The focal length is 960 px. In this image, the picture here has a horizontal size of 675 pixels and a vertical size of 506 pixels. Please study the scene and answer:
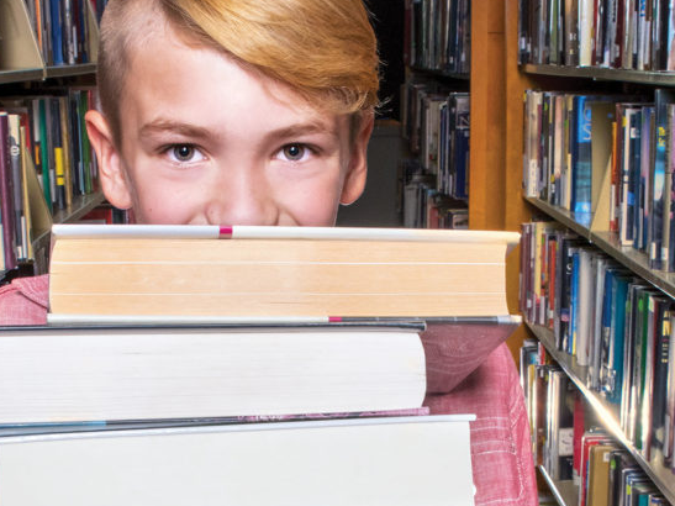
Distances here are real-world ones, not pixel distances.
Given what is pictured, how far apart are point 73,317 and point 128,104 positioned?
43 centimetres

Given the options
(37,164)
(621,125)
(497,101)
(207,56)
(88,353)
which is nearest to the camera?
(88,353)

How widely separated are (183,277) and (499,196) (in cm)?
282

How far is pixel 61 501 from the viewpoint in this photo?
42cm

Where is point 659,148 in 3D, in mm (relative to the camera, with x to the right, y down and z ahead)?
(613, -199, 1852)

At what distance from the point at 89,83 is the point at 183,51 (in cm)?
303

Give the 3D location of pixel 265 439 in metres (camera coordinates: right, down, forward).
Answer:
(-0.03, 0.08, 0.43)

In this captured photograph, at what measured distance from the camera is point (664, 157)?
183cm

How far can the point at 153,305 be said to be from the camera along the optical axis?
1.50 ft

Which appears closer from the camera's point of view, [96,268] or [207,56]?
[96,268]

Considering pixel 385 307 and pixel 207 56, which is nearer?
pixel 385 307

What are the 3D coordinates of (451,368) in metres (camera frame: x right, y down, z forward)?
(0.06, 0.06, 0.54)

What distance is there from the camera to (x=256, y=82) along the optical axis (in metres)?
0.74

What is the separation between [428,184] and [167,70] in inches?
157

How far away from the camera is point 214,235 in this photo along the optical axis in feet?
1.48

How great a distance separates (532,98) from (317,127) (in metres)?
2.12

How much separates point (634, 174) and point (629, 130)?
0.31 ft

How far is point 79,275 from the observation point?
1.50 ft

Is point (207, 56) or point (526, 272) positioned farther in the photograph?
point (526, 272)

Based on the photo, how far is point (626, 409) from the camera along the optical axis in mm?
2079

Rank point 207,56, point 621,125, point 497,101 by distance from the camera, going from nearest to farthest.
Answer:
point 207,56 → point 621,125 → point 497,101

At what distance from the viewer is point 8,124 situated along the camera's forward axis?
82.3 inches

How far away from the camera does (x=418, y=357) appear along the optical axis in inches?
17.9
